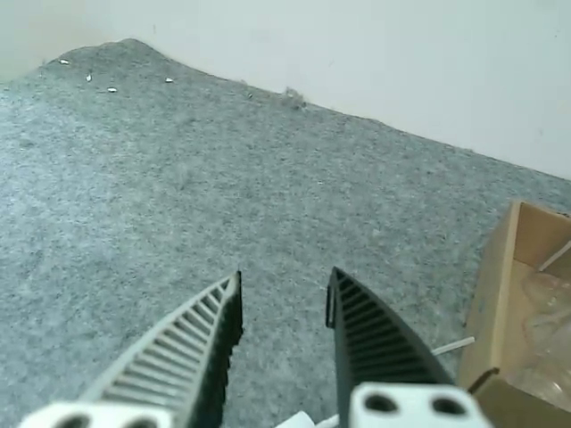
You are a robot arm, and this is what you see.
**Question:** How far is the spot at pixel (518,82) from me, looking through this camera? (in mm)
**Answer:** 403 mm

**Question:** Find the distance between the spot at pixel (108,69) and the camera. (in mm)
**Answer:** 457 mm

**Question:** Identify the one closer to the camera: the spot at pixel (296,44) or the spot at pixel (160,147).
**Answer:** the spot at pixel (160,147)

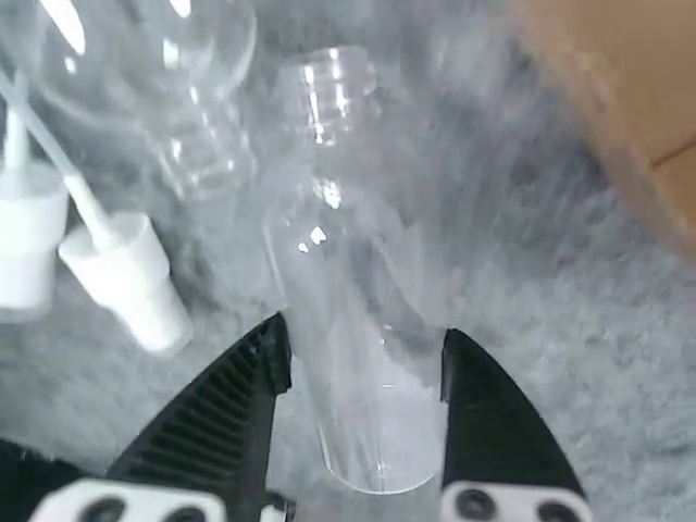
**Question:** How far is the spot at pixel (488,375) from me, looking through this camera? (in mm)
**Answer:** 110 mm

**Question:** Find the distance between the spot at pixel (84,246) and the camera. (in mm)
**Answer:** 125 mm

